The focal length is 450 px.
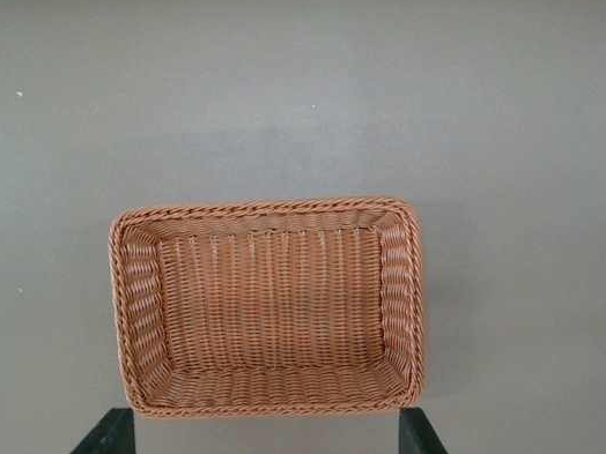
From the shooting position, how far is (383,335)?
54.9cm

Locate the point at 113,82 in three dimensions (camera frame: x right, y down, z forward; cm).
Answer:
(-22.8, -17.4, 54.3)

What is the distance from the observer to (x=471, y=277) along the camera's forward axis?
1.808 feet

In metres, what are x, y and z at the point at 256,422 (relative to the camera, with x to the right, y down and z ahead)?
(-0.060, 0.251, 0.562)

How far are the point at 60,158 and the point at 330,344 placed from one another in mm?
404

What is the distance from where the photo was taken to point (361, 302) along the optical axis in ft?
1.801

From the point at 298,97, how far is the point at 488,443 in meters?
0.496

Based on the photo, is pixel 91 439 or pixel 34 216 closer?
pixel 91 439

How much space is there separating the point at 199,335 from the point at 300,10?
0.410 meters

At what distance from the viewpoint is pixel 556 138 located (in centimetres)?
54.1

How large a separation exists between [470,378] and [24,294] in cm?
57.5

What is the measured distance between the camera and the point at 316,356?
1.817ft

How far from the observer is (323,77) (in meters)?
0.540

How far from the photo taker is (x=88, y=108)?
0.545 metres

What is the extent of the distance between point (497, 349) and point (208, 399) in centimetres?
36.0

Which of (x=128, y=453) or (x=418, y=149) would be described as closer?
(x=128, y=453)

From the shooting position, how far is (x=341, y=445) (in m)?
0.562

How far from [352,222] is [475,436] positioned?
32.0 centimetres

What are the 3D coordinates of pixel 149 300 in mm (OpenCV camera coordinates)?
(-184, 89, 531)

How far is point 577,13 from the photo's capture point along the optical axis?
0.534 metres

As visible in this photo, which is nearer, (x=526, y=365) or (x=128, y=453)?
(x=128, y=453)
